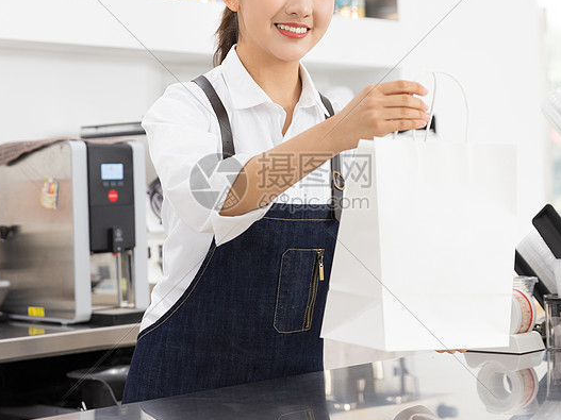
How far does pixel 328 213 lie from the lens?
1478 millimetres

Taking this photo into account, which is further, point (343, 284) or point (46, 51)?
point (46, 51)

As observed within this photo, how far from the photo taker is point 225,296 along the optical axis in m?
1.43

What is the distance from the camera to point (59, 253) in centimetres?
248

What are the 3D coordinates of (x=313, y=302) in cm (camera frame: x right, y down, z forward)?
(5, 15, 148)

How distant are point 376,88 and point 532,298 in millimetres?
627

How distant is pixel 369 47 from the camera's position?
3180mm

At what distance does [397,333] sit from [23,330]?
1.54m

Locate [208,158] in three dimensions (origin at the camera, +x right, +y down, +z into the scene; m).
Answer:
(-0.10, -0.07, 1.21)

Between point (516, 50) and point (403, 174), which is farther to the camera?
point (516, 50)

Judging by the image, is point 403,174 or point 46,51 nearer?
point 403,174

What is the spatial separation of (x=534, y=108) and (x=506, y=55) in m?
0.28

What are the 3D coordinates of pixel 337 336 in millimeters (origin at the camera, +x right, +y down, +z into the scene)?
(76, 166, 1175)

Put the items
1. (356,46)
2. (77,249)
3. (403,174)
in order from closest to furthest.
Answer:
(403,174) < (77,249) < (356,46)

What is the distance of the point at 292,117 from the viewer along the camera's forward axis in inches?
60.1

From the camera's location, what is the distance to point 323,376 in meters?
1.35

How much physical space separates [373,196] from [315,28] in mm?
383

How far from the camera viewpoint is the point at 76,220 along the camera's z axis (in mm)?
2433

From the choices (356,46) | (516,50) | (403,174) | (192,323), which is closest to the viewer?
(403,174)

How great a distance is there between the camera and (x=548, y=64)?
4581 millimetres

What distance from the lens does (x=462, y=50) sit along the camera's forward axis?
352cm

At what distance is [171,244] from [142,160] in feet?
3.80

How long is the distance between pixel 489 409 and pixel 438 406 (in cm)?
6
